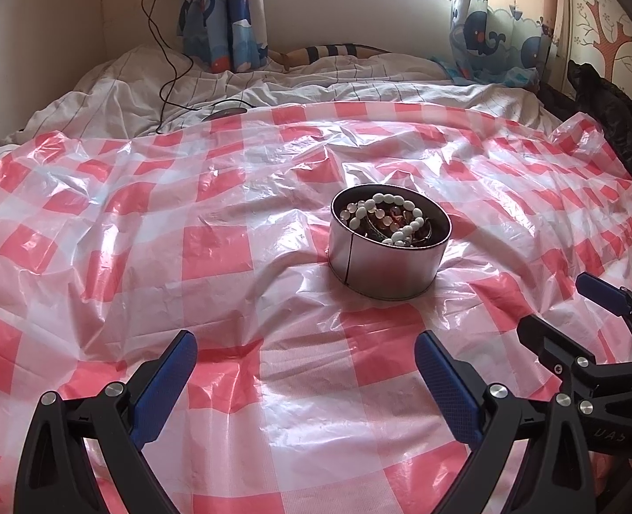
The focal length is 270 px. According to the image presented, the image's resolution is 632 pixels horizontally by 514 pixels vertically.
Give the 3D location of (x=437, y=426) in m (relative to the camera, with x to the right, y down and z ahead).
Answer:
(0.076, 0.104, 0.130)

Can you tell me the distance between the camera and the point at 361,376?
0.498 ft

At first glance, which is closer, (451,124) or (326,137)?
(326,137)

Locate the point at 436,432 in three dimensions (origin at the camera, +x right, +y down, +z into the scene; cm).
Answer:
(7.5, 10.7, 12.8)

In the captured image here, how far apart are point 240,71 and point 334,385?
79.7cm

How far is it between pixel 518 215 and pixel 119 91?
74.9cm

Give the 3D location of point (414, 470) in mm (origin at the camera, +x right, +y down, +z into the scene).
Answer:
(59, 123, 113)

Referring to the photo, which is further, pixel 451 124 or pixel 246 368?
pixel 451 124

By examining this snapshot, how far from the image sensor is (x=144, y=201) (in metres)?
0.25

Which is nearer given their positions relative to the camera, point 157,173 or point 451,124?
point 157,173

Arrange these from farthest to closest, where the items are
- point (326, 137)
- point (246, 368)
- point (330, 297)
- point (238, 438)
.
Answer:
point (326, 137)
point (330, 297)
point (246, 368)
point (238, 438)

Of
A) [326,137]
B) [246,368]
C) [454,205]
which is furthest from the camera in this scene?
[326,137]

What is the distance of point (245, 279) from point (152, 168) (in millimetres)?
264

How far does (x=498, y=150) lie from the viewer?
431 mm

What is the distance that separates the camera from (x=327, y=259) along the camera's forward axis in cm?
22.5

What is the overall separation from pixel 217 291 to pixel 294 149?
0.742 ft

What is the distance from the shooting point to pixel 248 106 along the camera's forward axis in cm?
52.3

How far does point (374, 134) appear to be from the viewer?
14.46 inches

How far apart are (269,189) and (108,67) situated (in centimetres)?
67.1

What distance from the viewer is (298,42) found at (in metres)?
0.73

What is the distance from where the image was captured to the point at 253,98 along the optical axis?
540 millimetres

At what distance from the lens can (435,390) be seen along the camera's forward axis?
9.0 centimetres

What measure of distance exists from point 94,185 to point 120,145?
0.458 feet
